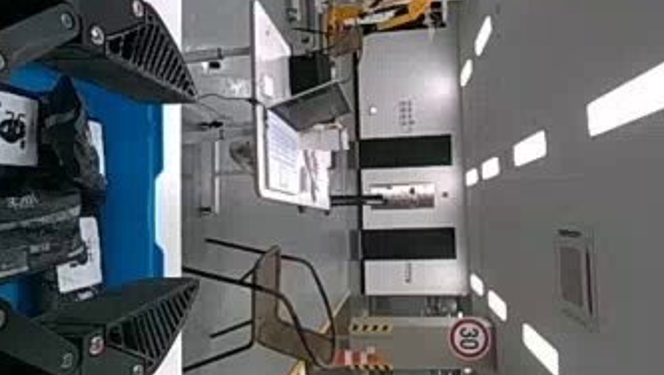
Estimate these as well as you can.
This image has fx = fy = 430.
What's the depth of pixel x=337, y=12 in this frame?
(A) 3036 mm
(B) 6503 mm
B

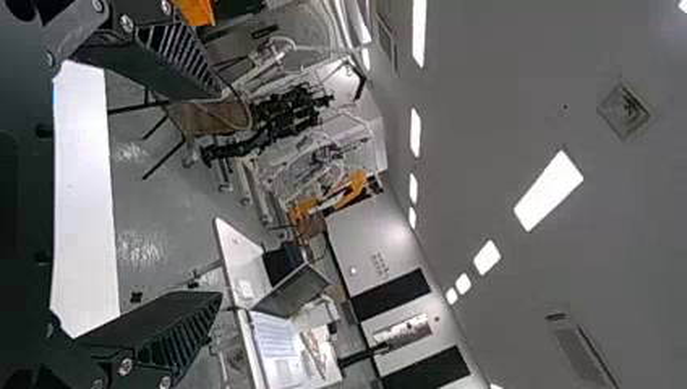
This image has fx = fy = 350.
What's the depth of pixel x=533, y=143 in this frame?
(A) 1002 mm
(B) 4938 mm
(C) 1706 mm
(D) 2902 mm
D

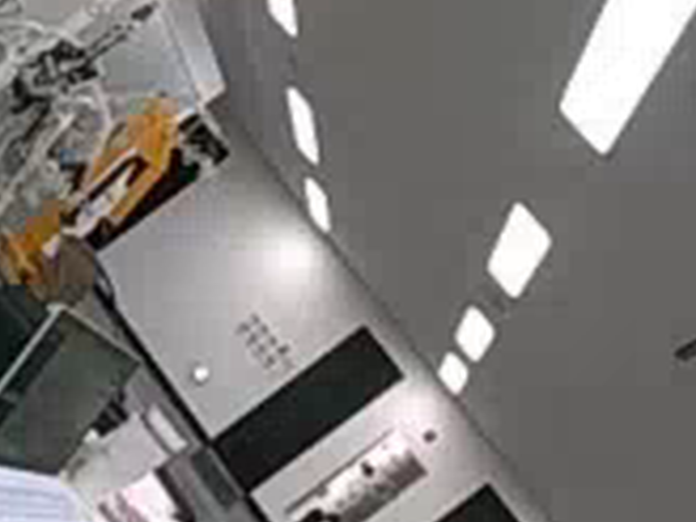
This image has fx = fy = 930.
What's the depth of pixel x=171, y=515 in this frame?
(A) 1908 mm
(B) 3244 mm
A

